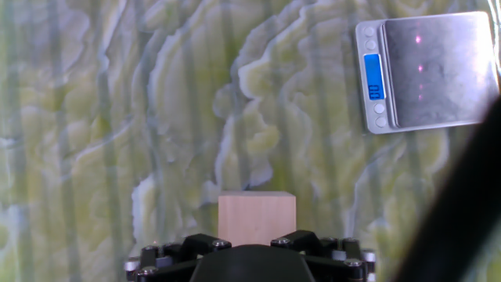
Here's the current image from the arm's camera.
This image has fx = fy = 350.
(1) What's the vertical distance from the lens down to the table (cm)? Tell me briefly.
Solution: It's 32.9 cm up.
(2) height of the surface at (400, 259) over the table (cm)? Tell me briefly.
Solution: It's 0.0 cm up.
